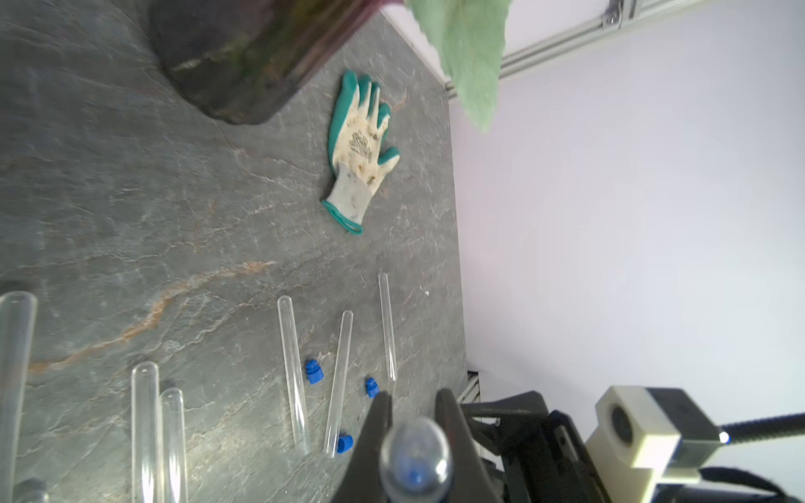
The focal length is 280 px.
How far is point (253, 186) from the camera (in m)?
0.271
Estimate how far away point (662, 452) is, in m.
0.136
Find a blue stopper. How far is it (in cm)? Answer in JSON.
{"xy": [314, 371], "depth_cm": 29.9}
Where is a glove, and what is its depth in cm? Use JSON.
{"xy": [359, 126], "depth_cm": 38.8}
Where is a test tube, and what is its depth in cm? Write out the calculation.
Position in the image: (283, 304)
Edge pixels: (284, 295), (303, 454)
Size in pixels = √((303 - 284)² + (454 - 295)²) = 160 px
Physical size ≈ 15.4 cm
Distance = focal length · physical size / size in pixels = 280 · 15.4 / 160 = 26.9 cm
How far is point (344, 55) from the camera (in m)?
0.394
